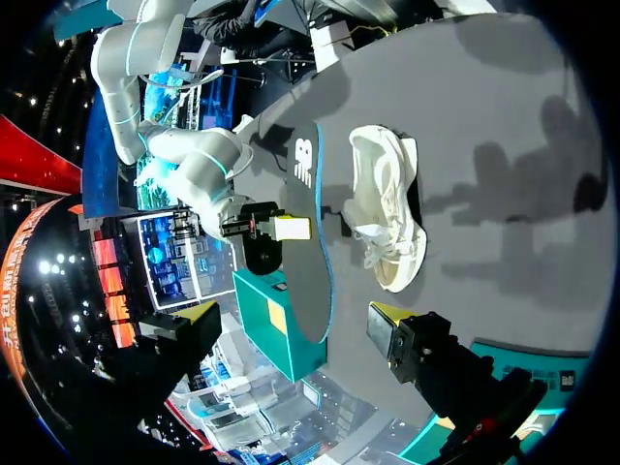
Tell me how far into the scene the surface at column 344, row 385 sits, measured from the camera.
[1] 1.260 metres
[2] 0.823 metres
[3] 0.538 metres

3

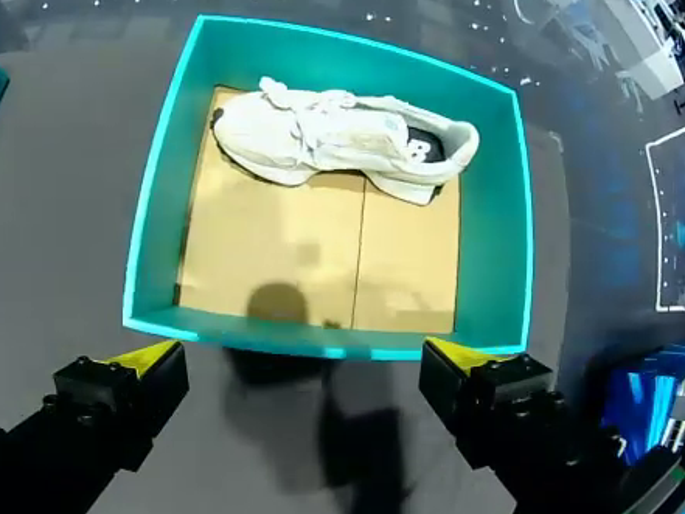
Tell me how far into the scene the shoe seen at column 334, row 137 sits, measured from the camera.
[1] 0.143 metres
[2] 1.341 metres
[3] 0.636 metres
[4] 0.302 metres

4

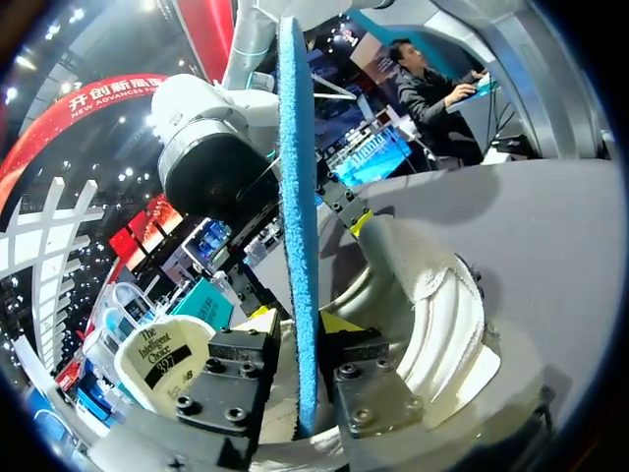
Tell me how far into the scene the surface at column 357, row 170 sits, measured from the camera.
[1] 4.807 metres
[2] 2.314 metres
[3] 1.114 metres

2

